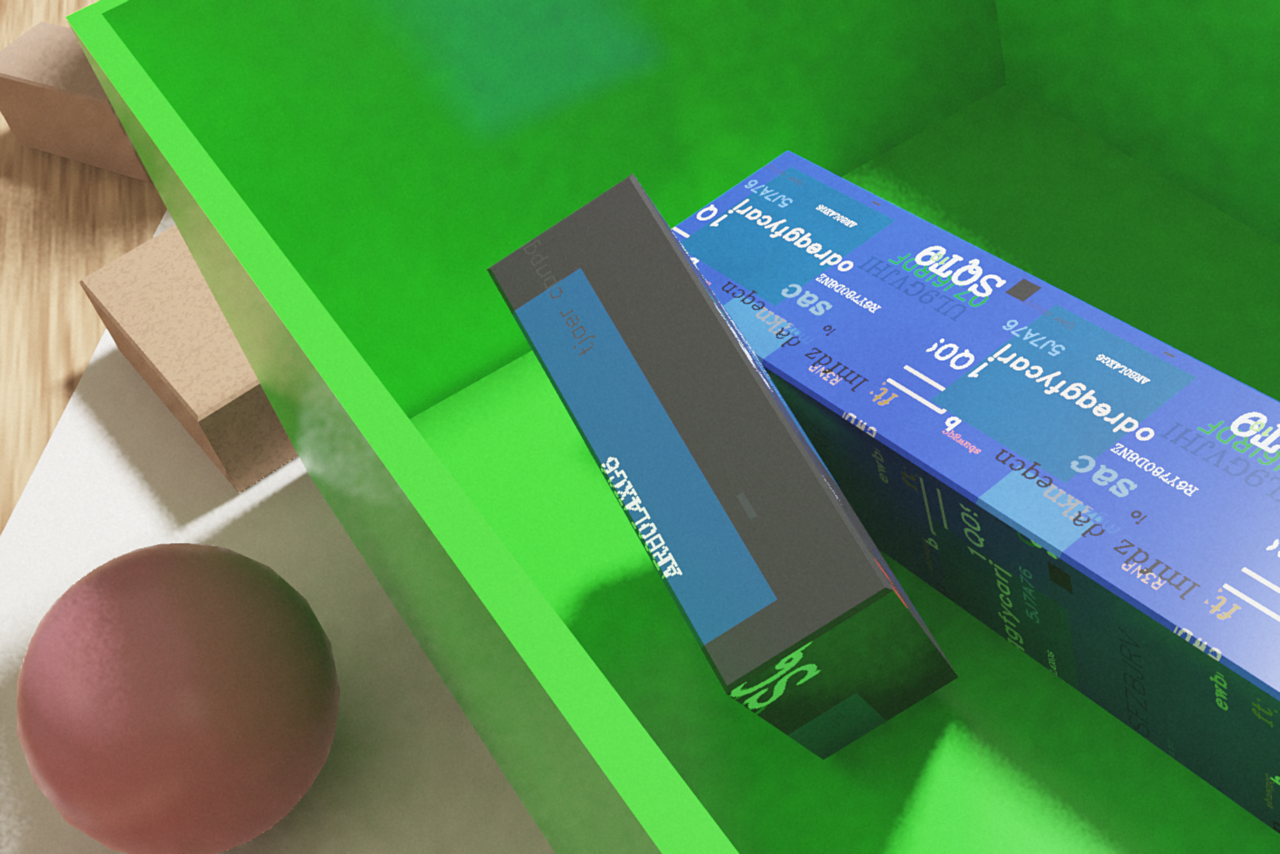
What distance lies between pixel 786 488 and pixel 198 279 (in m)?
0.22

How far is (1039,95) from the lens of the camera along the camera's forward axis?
1.429ft

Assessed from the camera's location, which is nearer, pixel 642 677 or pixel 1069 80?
pixel 642 677

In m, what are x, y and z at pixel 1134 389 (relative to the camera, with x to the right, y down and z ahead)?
(0.084, -0.006, 0.309)

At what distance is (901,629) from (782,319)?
94mm

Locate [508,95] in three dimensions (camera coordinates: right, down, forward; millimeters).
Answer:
(-28, -70, 380)

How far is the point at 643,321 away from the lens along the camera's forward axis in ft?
0.90

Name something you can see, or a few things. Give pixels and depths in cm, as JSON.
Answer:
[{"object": "ball", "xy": [177, 700], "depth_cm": 30.1}]

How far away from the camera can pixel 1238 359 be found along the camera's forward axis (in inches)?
14.13

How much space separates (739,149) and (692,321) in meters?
0.15

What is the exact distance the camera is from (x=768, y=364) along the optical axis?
13.32 inches

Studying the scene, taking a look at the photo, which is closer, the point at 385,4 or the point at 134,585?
the point at 134,585

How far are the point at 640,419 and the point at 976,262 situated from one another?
104mm

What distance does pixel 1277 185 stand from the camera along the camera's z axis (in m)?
0.37

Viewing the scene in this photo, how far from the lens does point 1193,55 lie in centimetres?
37.2

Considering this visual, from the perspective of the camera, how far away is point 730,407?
0.868 feet

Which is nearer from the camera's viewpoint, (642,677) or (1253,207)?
(642,677)

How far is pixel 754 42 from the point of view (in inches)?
15.89
